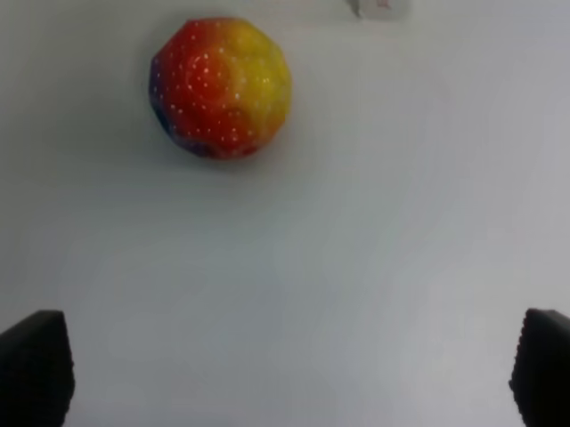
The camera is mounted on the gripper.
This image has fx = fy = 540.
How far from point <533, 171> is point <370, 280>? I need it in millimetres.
107 millimetres
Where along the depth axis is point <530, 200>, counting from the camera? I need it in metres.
0.296 metres
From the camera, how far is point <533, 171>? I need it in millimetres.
296 millimetres
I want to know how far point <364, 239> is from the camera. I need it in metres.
0.292 metres
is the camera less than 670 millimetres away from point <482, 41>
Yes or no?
Yes
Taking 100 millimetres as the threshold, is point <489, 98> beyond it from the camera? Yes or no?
Yes
